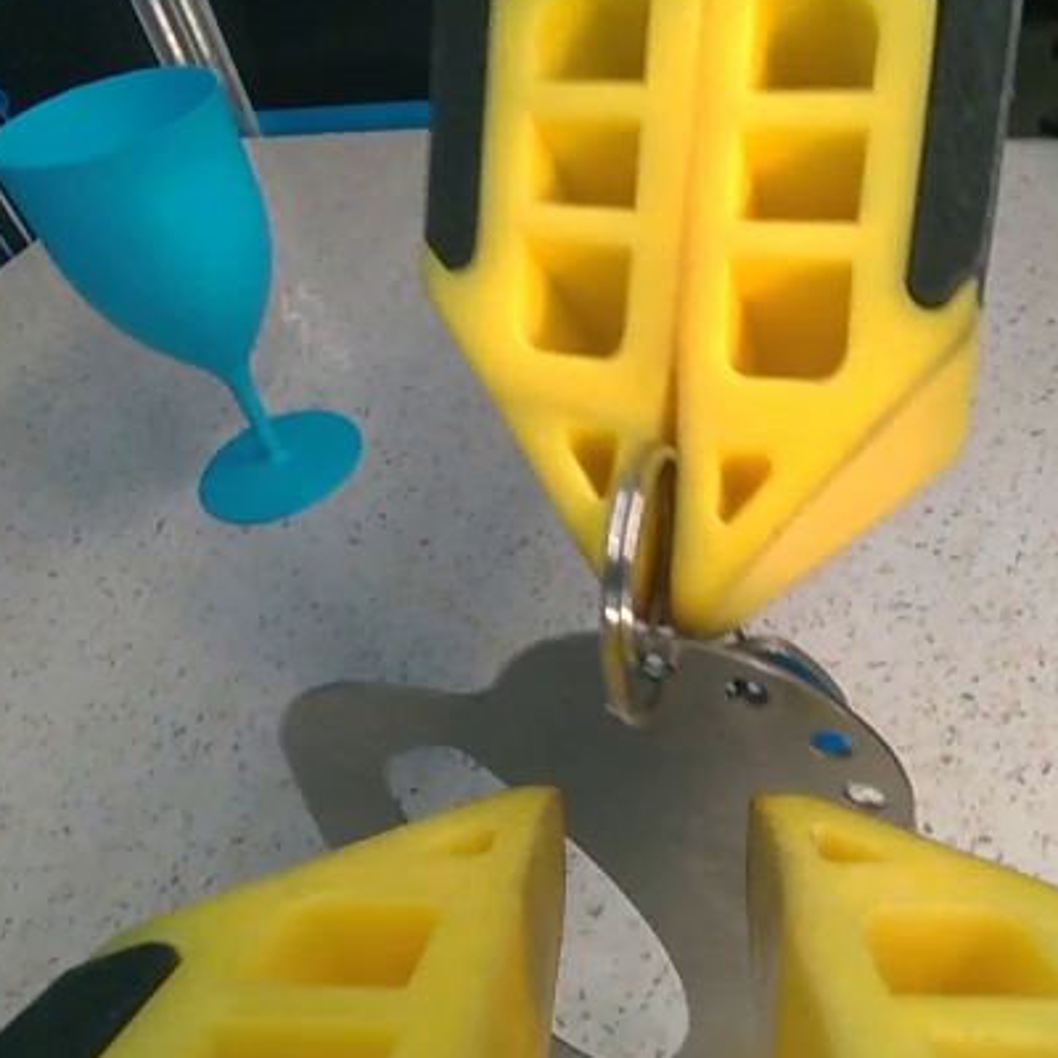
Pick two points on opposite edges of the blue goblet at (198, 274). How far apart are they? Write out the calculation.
Physical size: about 18.2 cm
Edge pixels: (82, 88), (332, 487)
Apparent size = sqrt((332 - 82)^2 + (487 - 88)^2) = 471 px
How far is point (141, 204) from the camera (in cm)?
33.9
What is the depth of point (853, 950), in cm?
6.5
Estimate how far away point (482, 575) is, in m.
0.39
